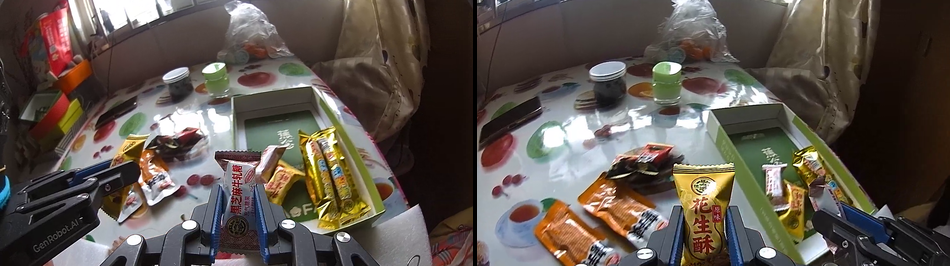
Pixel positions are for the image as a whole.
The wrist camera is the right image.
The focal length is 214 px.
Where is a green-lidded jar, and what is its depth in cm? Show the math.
Position in the image: (666, 81)
Edges: (652, 83), (681, 83)
Size in the image = 681 - 652 = 29 px
Real size ~ 5.1 cm
Distance = focal length * real size / size in the image = 214 * 5.1 / 29 = 37.6 cm
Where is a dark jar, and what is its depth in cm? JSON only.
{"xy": [607, 81], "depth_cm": 33.9}
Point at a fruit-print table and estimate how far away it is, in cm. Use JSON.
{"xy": [530, 148], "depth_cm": 26.4}
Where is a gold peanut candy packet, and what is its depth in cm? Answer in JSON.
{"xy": [704, 202], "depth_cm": 11.5}
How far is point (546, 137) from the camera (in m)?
0.284
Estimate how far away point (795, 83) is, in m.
0.634
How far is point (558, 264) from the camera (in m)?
0.164
